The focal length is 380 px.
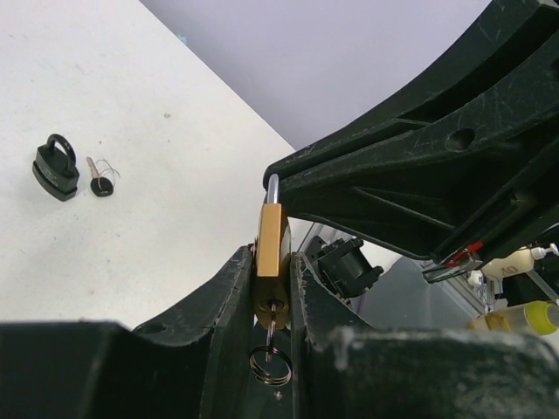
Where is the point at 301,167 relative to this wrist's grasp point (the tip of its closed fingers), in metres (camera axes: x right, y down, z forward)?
(0.012, -0.036, 0.008)

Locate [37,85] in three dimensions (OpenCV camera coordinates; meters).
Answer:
(-0.336, -0.173, 0.528)

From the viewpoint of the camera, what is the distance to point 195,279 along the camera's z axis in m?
0.523

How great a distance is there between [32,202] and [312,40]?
52.9 centimetres

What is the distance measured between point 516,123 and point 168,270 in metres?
0.465

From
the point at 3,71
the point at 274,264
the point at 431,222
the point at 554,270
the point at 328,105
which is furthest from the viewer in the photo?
the point at 554,270

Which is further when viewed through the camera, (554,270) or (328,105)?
(554,270)

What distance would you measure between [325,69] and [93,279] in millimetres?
539

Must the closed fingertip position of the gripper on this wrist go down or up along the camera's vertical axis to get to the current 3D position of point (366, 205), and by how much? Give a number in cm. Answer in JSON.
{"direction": "up", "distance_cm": 2.0}

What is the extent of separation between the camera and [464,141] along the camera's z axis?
0.126 meters

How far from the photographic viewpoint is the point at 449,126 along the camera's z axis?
12.8 cm

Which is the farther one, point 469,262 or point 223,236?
point 223,236

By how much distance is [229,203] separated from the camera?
62.1cm

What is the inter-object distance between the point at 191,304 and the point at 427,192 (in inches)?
4.13

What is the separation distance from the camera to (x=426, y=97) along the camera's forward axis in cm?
13.9

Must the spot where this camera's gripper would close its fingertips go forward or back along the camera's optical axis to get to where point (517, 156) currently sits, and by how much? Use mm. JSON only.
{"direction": "back", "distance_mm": 25}

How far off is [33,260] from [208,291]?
415 mm

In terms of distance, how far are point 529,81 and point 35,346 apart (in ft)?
0.443

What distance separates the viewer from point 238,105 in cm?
75.7

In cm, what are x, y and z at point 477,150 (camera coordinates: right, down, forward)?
(6.5, -1.9, 12.2)

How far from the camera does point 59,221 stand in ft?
1.503

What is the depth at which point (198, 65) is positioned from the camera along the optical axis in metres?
0.743

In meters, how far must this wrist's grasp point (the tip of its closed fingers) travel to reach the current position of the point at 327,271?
0.398

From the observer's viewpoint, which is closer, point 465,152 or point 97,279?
point 465,152

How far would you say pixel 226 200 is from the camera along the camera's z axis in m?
0.622

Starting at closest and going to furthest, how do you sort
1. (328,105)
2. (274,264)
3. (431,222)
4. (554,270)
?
(274,264), (431,222), (328,105), (554,270)

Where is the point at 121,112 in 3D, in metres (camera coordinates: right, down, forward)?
(-0.243, -0.150, 0.588)
